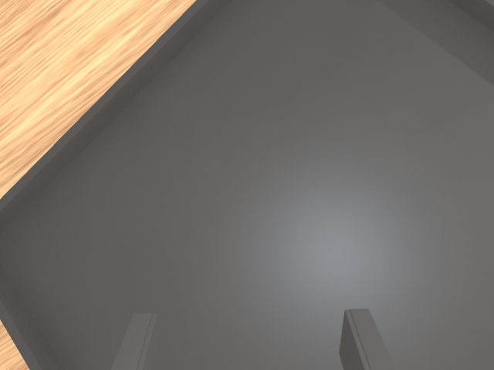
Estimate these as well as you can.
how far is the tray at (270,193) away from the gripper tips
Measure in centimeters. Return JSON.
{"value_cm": 10.1}

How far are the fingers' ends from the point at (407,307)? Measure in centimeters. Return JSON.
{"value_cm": 10.1}

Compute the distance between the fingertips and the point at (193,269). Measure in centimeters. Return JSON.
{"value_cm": 10.0}

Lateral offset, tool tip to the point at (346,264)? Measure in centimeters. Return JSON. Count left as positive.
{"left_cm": -4.9}

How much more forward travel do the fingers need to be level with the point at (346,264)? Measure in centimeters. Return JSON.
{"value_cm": 7.1}

